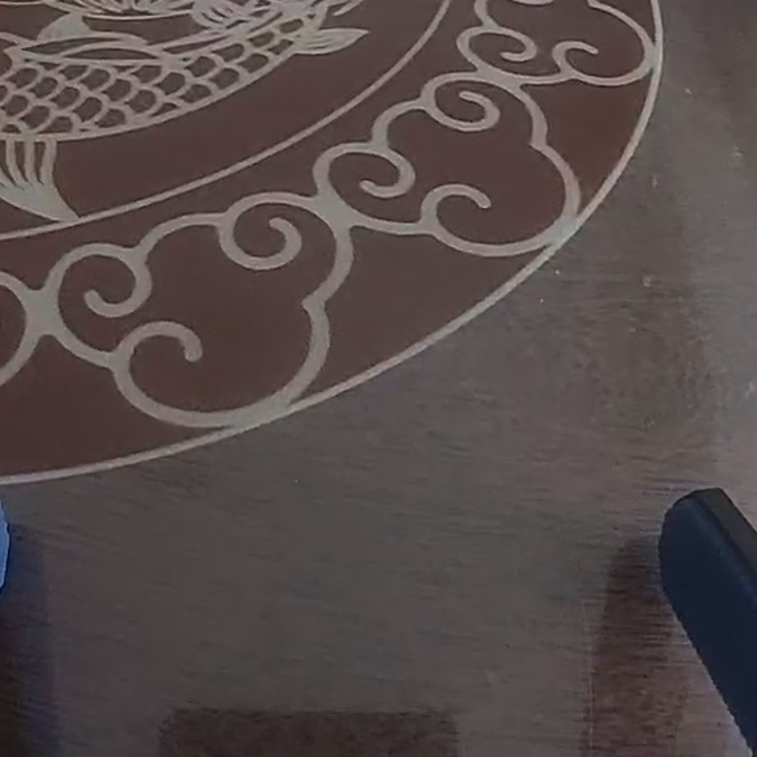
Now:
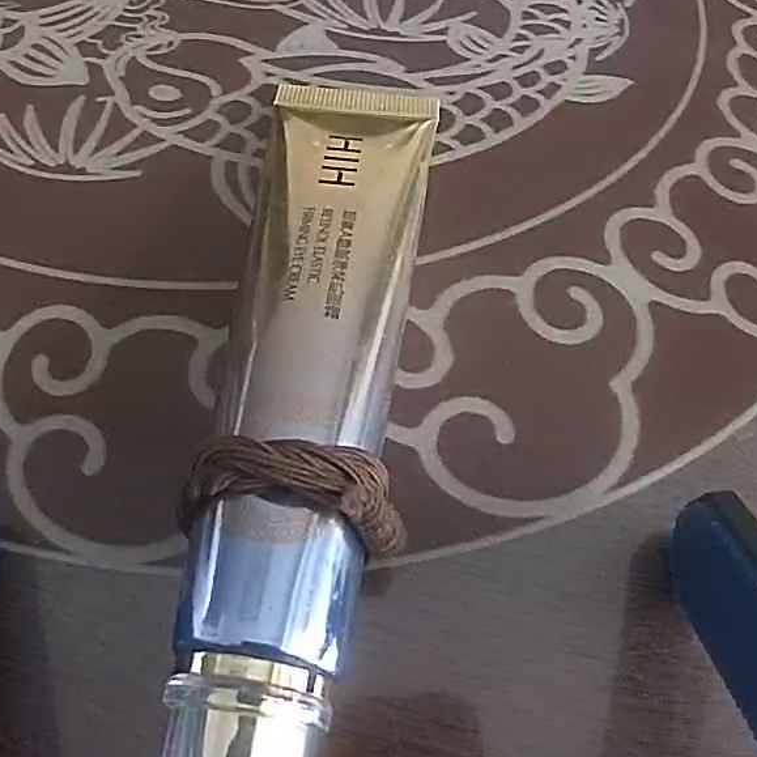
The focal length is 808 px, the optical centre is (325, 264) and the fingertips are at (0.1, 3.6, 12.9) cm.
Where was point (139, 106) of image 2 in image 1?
out of view
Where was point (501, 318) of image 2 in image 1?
[201, 250]
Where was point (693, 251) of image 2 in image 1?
[406, 178]
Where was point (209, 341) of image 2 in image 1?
out of view
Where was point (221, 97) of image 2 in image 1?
out of view
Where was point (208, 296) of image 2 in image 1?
out of view
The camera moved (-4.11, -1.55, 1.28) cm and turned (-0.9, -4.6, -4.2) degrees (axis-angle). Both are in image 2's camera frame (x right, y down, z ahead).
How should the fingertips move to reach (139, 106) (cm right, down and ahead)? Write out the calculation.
In image 1: out of view, so can't triangulate
Depth ≈ 16.7 cm
Right of the camera ≈ -4.0 cm
Down from the camera ≈ -3.4 cm
From the fingertips = (right, down, depth) - fingertips = (-4.0, -3.4, 16.7) - (0.1, 3.6, 12.9) = (-4.1, -7.0, 3.8) cm
Between the fingers? no
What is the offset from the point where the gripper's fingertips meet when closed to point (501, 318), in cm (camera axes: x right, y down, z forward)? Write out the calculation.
In image 1: (201, 250)
Lens distortion: small
With the camera's turn undone = (201, 250) rotated by (0.9, 4.6, 4.2) degrees = (268, 231)
Parallax in x = 268 - 501 = -233 px
Pixels from centre = 268 - 325 = -57 px
Depth = (focal length × move right - pixels from centre × move ahead) / parallax = (808 × (-4.11) - (-57) × 1.28) / (-233) = (-3320.88 - (-72.96)) / (-233) = -3247.92 / (-233) = 13.9 cm
Right of the camera = (x - centre x) × depth / focal length = (501 - 325) × 13.9 / 808 = 3.0 cm
Down from the camera = (y - centre y) × depth / focal length = (318 - 264) × 13.9 / 808 = 0.9 cm
From the fingertips = (right, down, depth) - fingertips = (3.0, 0.9, 13.9) - (0.1, 3.6, 12.9) = (2.9, -2.7, 1.0) cm
Between the fingers? no
